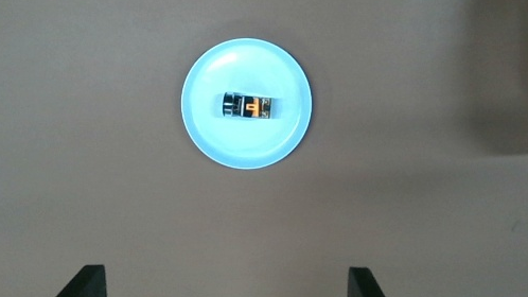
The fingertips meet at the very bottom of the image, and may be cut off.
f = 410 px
Need depth of the orange switch at column 249, row 106 from the camera.
56.5 centimetres
Checking: how far is the blue plate at column 248, row 146 from my camera right now?
60.9 centimetres
Does the extended centerline of the gripper come within 5 centimetres of the orange switch at column 249, row 106?
nope
